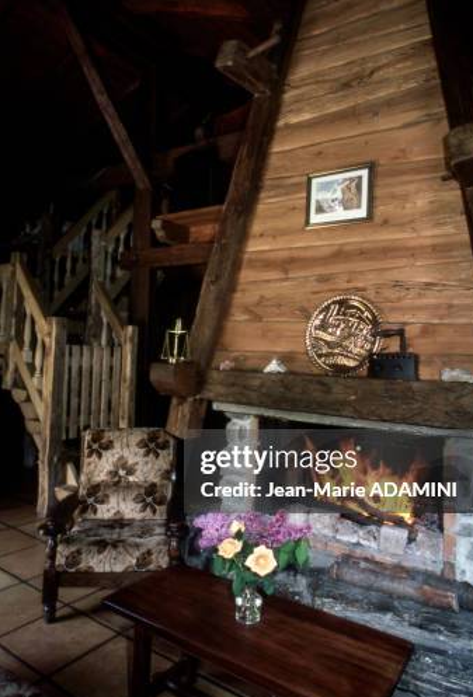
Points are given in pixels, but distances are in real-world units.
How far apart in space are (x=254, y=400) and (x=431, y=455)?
124cm

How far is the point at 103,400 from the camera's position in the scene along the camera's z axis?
510 centimetres

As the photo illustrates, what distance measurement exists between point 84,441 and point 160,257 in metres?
2.11

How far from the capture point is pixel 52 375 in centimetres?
471

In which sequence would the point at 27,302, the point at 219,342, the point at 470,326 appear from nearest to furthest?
the point at 470,326, the point at 219,342, the point at 27,302

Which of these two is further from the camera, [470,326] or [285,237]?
[285,237]

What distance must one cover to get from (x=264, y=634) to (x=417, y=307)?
1.85 meters

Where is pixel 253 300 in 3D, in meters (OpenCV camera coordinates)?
(0.13, -0.36, 3.46)

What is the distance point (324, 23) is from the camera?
3.34 metres

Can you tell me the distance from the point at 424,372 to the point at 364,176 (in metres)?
1.31

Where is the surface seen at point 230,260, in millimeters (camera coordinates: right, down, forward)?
(-41, -665, 3489)

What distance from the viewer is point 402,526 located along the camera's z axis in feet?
9.50

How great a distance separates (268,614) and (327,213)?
235 centimetres

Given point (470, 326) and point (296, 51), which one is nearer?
point (470, 326)

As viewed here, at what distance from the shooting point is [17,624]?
2996 mm

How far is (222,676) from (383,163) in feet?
10.3

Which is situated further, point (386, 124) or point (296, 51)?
point (296, 51)

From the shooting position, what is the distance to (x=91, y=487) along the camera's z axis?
3.52 m

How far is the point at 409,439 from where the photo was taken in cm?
331

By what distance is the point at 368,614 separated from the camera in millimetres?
2629

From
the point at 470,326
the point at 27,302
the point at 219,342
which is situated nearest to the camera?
the point at 470,326

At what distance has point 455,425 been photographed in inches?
94.6

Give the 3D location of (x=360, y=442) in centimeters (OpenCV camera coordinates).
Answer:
(89, 67, 340)
